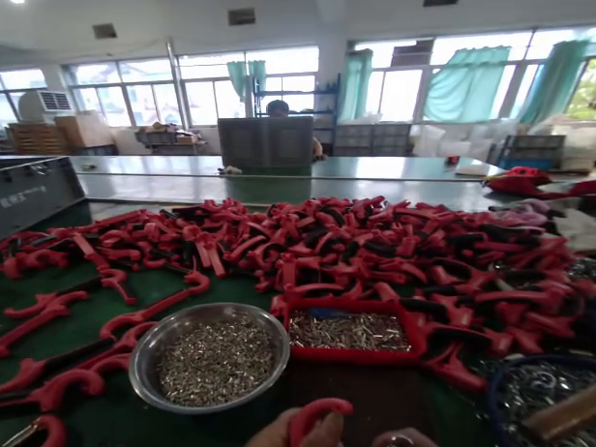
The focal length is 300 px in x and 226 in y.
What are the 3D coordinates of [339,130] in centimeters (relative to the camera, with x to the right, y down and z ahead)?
(71.1, -217.4, 543.6)

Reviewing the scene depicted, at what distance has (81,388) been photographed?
328 mm

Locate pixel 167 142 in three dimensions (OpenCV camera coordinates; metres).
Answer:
(-2.846, -2.328, 6.393)

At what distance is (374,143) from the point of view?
5041 millimetres

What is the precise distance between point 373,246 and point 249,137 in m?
1.68

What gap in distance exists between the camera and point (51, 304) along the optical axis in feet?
1.55

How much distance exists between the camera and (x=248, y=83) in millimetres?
5485

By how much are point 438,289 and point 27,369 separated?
0.62 m

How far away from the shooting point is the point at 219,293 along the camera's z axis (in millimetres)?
553

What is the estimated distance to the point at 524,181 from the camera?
133.1cm

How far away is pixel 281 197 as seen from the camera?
1576 millimetres

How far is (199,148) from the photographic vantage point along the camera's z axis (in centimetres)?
574.3

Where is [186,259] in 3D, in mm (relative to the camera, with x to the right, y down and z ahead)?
(-241, 102, 630)

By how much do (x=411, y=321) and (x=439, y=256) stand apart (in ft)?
0.88

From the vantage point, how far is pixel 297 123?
1.88 metres
